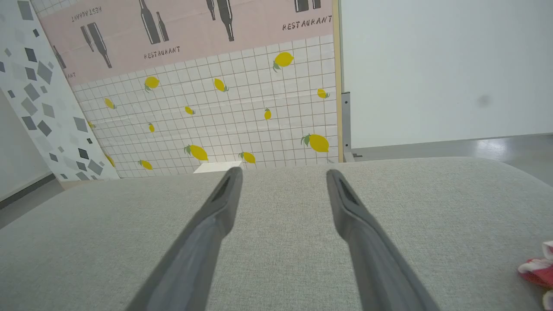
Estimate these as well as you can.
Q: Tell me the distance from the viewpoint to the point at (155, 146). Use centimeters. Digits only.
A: 107.7
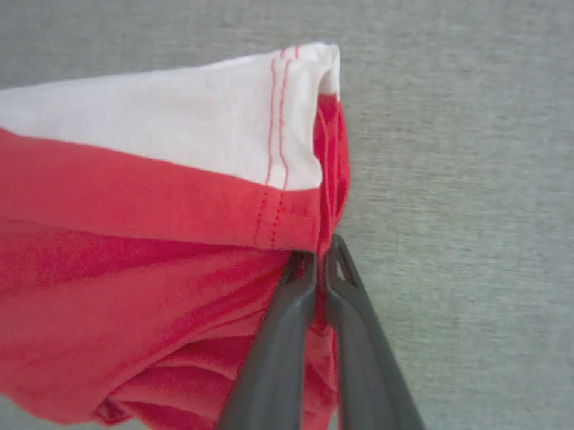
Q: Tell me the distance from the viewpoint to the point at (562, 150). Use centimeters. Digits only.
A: 8.7
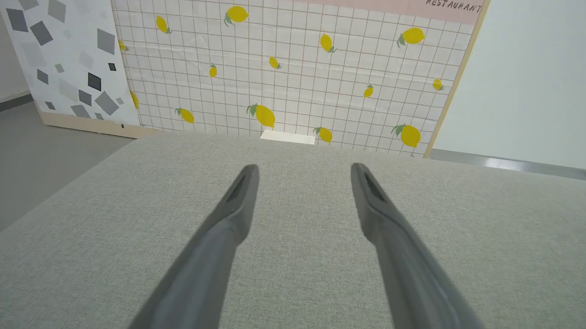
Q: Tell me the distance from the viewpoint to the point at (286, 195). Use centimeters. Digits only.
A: 31.4
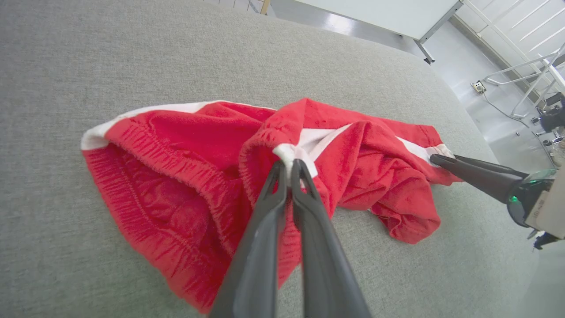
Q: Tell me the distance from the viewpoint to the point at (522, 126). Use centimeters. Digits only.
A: 177.6
